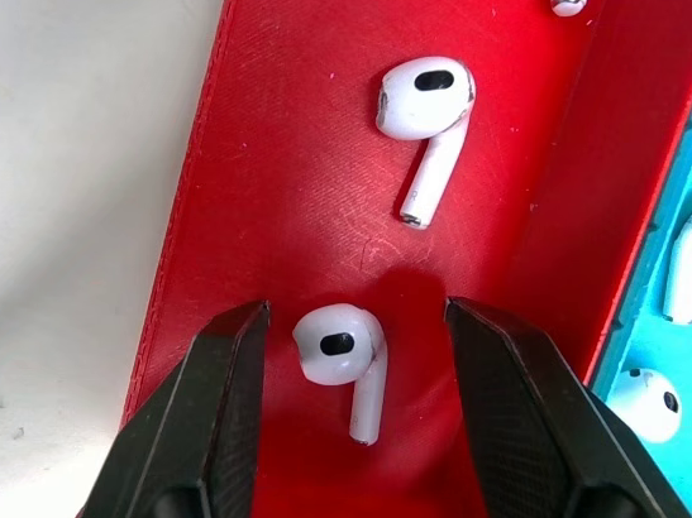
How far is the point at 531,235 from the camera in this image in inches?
4.23

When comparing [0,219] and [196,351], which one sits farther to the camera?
[0,219]

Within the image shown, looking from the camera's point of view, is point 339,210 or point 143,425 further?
point 339,210

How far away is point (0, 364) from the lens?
0.104 meters

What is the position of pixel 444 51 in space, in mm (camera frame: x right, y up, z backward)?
(20, 42, -102)

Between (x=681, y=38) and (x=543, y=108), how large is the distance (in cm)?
2.7

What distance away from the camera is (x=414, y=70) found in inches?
3.67

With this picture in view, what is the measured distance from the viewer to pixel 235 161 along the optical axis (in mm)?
101

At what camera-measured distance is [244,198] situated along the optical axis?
0.336 ft

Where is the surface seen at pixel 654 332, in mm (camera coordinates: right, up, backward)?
(75, -18, -123)

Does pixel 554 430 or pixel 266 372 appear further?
pixel 266 372

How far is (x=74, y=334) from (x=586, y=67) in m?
0.123

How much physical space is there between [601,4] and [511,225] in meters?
0.050

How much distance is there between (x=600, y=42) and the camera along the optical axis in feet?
0.341

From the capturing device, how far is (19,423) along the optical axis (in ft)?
0.353

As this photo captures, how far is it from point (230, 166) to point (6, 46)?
0.048m

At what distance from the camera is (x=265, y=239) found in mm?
104

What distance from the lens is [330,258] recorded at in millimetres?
106

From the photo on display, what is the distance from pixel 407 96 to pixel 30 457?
11.3 centimetres

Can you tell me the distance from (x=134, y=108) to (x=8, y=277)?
0.146ft

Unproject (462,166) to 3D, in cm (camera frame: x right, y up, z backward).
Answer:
(2.4, 2.0, -10.6)
